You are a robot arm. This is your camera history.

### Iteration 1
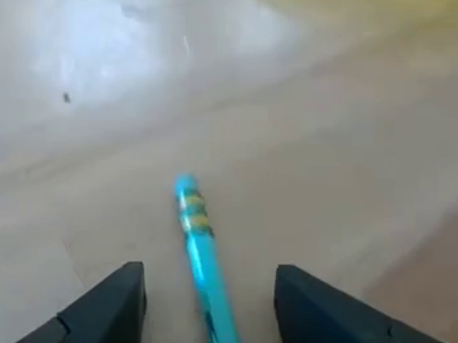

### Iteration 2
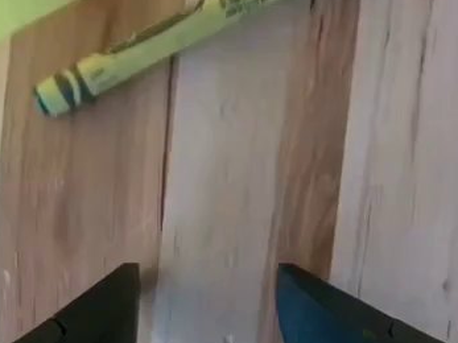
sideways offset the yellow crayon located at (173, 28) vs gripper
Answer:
Left: 0.011 meters
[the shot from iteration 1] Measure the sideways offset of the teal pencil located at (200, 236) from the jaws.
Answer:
Left: 0.004 meters
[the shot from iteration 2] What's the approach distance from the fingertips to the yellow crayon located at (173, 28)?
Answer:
0.015 meters
